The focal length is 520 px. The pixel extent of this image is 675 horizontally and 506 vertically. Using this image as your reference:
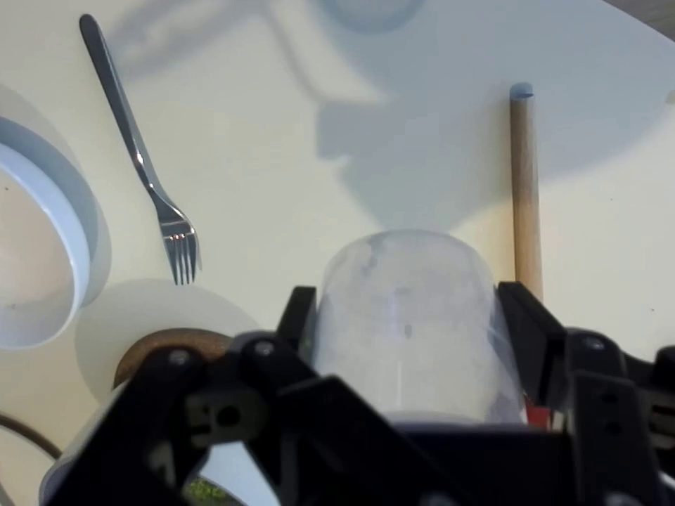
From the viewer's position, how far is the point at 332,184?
35.7 centimetres

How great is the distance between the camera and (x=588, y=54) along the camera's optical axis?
11.82 inches

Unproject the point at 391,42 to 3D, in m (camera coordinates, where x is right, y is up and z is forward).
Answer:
(0.032, 0.126, 0.310)

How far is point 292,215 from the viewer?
1.221 feet

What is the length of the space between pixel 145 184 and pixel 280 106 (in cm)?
11.9

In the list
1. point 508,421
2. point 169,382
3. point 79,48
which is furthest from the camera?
point 79,48

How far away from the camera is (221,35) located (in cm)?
32.1

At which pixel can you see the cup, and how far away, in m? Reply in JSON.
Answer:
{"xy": [415, 344], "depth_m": 0.146}

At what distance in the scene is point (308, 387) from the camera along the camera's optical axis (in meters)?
0.10

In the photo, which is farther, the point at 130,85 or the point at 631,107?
the point at 130,85

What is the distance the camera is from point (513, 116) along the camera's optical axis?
319 mm

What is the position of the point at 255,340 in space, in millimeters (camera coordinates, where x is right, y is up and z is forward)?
(-20, -21, 122)

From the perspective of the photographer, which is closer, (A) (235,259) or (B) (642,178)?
(B) (642,178)

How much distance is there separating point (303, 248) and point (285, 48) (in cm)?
14.0

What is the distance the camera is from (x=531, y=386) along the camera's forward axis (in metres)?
0.15

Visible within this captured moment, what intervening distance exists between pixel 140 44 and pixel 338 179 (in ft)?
0.52

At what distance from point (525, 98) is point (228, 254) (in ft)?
0.76

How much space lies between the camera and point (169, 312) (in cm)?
43.0
